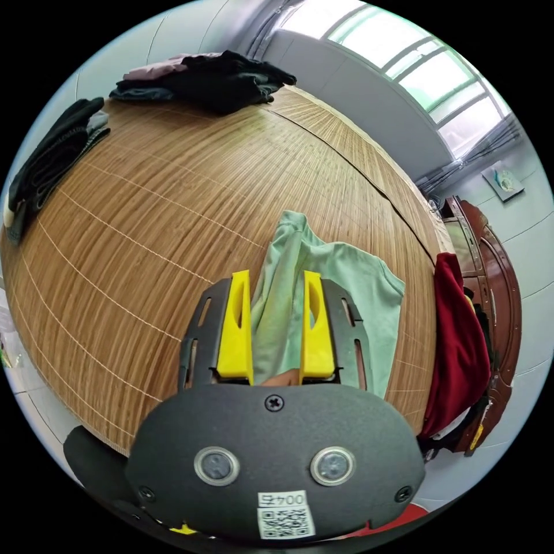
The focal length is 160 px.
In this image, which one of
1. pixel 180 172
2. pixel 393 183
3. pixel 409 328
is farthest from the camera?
pixel 393 183

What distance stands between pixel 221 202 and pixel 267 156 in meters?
0.181

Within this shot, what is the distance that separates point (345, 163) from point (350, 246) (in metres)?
0.401

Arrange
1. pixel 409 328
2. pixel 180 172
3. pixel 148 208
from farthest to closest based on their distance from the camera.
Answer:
pixel 409 328 → pixel 180 172 → pixel 148 208

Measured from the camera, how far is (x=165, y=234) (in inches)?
6.92

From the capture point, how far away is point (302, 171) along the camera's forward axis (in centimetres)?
32.1

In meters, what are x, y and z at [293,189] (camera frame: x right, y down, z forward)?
(0.028, -0.181, 0.289)

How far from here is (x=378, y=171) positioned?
1.972 feet

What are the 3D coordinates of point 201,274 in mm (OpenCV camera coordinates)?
(-95, -8, 184)

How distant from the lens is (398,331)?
341mm

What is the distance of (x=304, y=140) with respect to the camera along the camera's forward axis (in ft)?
1.248

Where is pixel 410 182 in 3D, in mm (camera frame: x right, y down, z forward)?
(1243, -929, 1044)

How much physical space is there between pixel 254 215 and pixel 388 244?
0.412 meters

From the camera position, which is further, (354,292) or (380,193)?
(380,193)

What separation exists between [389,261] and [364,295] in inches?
8.14

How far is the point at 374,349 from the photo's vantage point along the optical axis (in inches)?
10.51

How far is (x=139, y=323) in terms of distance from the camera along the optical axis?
139 millimetres

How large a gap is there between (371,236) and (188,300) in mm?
426

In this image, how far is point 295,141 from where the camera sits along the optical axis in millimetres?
356

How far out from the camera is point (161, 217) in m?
0.177

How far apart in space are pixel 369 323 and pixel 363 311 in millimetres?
29

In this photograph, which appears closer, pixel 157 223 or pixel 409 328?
pixel 157 223

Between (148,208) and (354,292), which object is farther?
(354,292)
